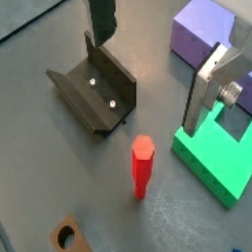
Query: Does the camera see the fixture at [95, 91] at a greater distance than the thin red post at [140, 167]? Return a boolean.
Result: true
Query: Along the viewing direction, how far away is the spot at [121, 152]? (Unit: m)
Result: approximately 0.323 m
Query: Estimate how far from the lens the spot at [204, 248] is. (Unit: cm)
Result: approximately 26.6 cm
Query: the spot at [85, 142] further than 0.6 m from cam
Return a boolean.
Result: false
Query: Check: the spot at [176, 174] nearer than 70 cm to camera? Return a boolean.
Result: true
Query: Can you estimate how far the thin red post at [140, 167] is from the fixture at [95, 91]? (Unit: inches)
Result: approximately 6.9 in
